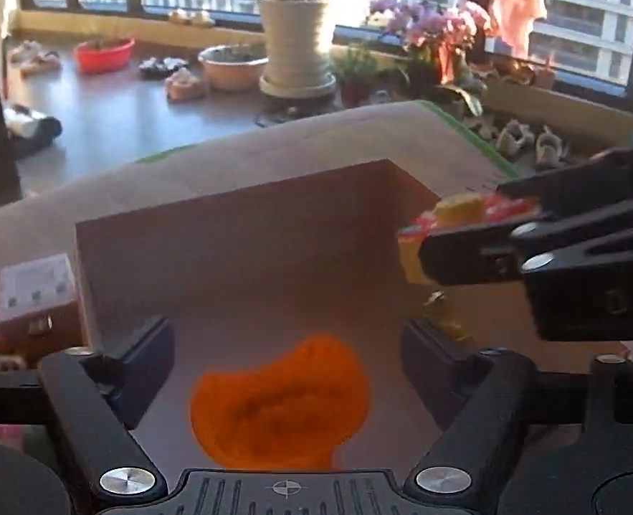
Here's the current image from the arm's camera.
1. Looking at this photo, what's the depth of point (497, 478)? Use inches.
The camera is 2.7 in from point (497, 478).
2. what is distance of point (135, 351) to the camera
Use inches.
Estimated at 4.4 in.
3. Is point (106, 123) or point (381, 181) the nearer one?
Point (381, 181) is nearer the lens.
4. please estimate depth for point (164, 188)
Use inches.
It's roughly 16.4 in from the lens.
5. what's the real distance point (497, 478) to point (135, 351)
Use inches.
About 3.1 in apart.
